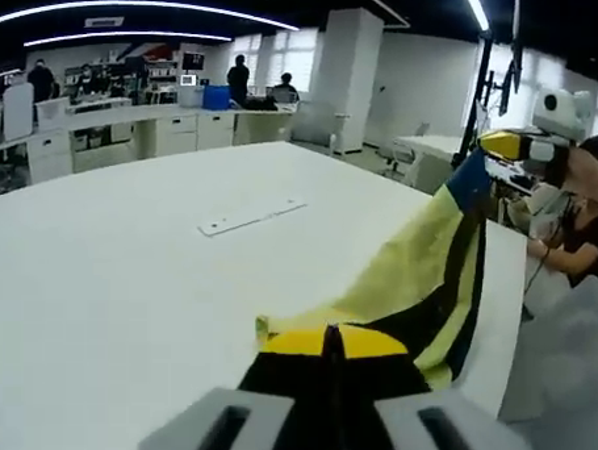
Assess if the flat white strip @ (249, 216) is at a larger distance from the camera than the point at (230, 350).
yes
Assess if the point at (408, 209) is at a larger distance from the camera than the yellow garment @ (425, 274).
yes
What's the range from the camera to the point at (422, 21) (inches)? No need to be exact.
142
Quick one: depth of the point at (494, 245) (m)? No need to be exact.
0.62
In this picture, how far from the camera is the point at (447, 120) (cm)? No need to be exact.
422
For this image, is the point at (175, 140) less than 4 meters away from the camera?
yes
